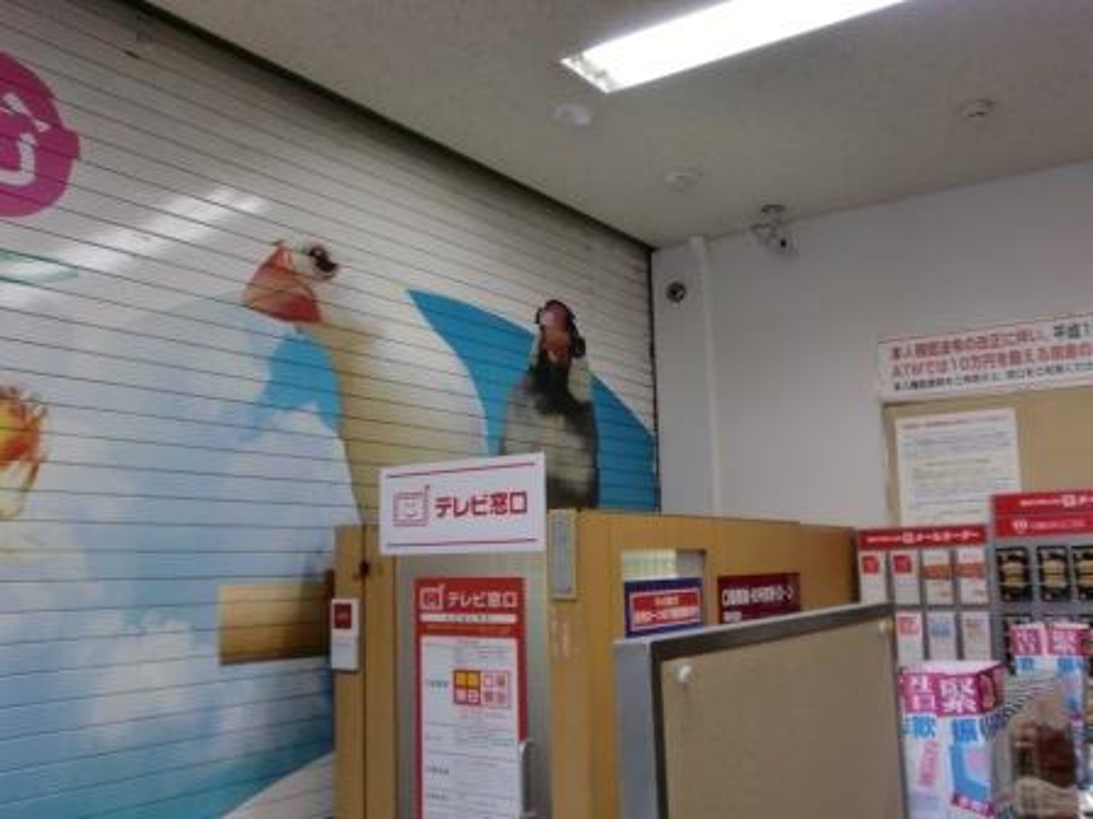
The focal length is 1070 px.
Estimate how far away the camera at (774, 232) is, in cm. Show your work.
Edges: (778, 203), (778, 254)
Real span ~ 21.1 cm
Apparent span = 254 - 203 = 51 px
Depth = focal length * real span / apparent span = 1070 * 21.1 / 51 = 442.7 cm
